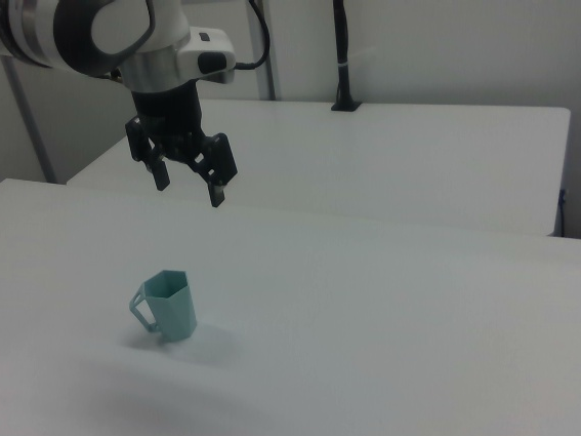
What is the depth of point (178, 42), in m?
0.657
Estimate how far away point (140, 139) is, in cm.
79.9
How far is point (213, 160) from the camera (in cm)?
73.6
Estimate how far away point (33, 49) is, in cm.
58.4
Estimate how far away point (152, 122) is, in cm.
71.4
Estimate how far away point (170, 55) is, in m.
0.656
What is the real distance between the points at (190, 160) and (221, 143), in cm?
4.8
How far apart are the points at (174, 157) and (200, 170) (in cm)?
4.1
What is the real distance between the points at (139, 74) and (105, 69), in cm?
7.6
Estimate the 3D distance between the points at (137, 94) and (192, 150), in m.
0.090
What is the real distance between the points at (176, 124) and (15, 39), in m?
0.194
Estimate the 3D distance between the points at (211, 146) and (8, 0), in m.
0.256
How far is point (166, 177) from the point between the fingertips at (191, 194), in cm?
4.5
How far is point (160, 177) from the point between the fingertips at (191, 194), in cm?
4.7
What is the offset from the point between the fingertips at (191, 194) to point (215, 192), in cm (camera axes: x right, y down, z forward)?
3.5, 0.1, -4.2
